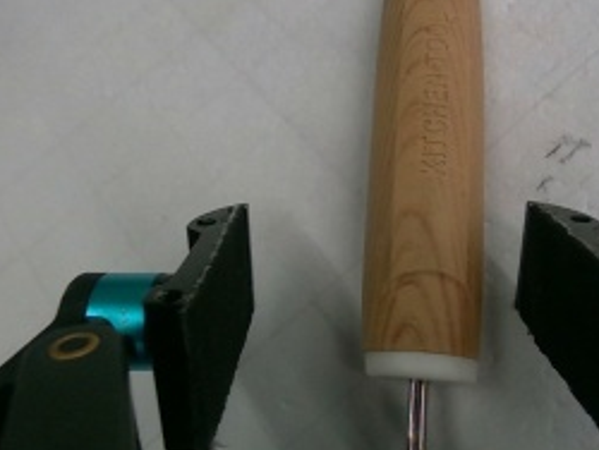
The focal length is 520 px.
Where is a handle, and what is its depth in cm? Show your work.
Location: (425, 161)
Edges: (370, 159), (482, 159)
Size in pixels = 482 - 370 = 112 px
Physical size: about 2.2 cm
Depth = focal length * physical size / size in pixels = 520 * 2.2 / 112 = 10.2 cm
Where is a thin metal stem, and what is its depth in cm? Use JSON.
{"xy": [413, 424], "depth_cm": 9.7}
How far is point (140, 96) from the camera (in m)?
0.140
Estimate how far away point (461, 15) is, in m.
0.113
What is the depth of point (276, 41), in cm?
13.7
